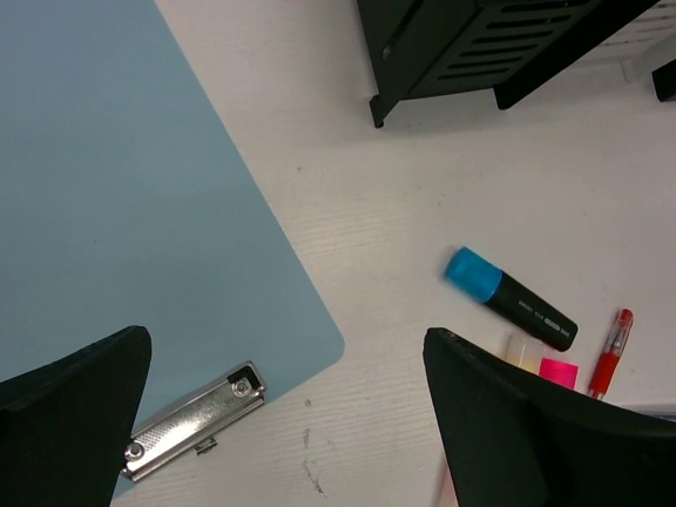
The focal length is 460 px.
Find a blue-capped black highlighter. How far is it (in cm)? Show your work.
Position in the image: (471, 272)
Endpoints: (450, 259), (573, 341)
Size in the image = sqrt((573 - 450)**2 + (341 - 259)**2) = 148 px
Actual size ~ 10.5 cm
Depth = focal length * actual size / size in the image = 460 * 10.5 / 148 = 32.6 cm
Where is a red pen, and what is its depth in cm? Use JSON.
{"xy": [612, 352], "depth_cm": 33.1}
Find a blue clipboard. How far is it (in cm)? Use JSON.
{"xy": [95, 205], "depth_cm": 28.1}
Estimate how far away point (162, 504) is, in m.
0.275
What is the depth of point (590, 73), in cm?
35.2
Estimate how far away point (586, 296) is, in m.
0.335
